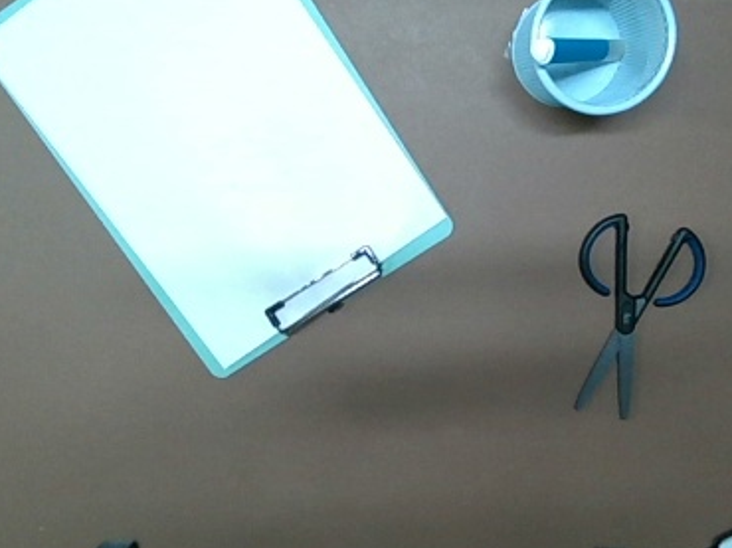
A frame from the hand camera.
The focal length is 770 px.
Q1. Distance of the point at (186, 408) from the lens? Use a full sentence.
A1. The z-distance from the camera to the point at (186, 408) is 0.619 meters.

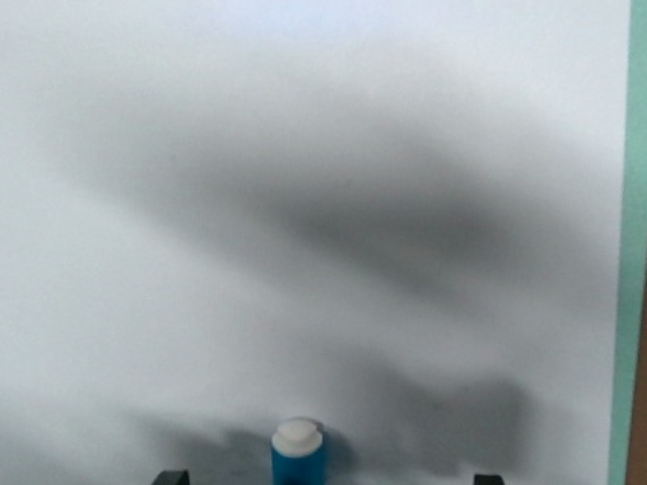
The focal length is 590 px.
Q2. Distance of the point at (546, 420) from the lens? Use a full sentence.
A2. The z-distance from the camera to the point at (546, 420) is 0.170 meters.

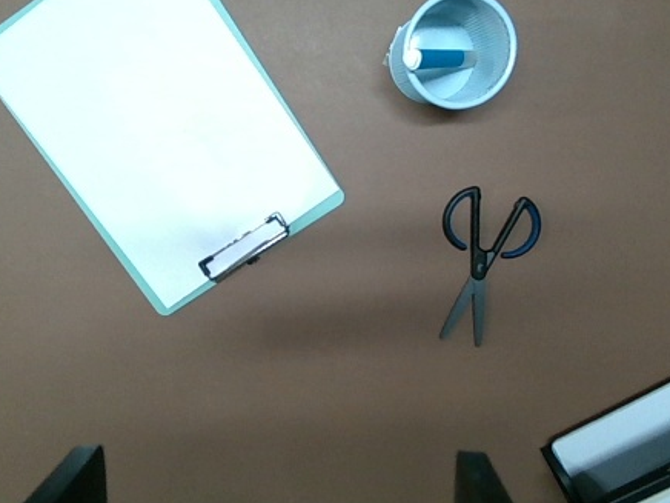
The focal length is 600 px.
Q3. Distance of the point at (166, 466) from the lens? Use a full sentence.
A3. The z-distance from the camera to the point at (166, 466) is 0.636 meters.

